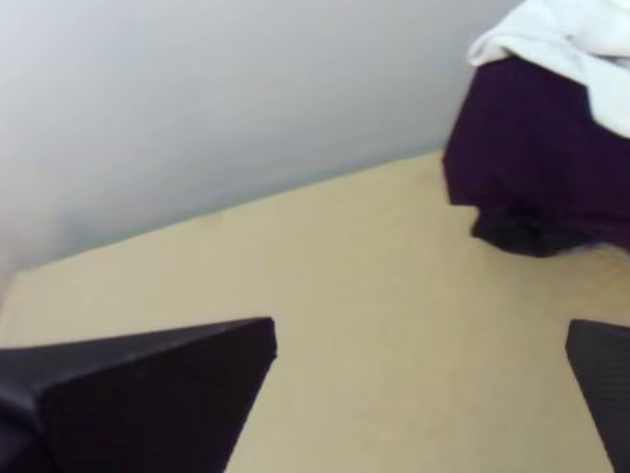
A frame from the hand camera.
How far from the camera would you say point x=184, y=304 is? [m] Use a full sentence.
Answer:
Seen from the camera, point x=184, y=304 lies at a depth of 0.56 m.
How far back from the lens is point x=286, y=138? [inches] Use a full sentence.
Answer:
Point x=286, y=138 is at a depth of 28 in.
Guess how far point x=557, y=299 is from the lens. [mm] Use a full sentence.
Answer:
From the lens, point x=557, y=299 is about 346 mm away.
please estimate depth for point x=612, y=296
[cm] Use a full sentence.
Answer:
The estimated depth of point x=612, y=296 from the camera is 32 cm.
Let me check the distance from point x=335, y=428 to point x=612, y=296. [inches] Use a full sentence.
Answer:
Point x=612, y=296 lies at a distance from point x=335, y=428 of about 10 in.
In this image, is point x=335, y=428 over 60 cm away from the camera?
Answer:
no
